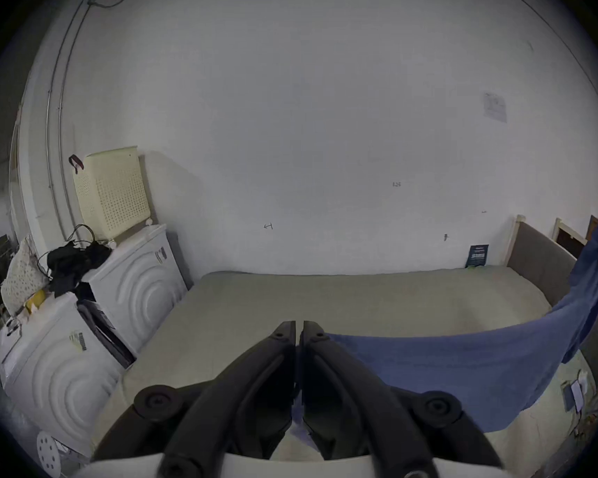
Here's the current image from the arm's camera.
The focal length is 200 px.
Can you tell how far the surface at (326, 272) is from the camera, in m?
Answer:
1.067 m
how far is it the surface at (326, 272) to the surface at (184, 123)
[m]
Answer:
1.127 m
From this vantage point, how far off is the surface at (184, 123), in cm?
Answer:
81.8 cm
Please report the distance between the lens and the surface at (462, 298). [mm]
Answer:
688 mm
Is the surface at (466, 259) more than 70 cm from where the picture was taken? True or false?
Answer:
true
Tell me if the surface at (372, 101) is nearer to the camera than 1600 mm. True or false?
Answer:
true
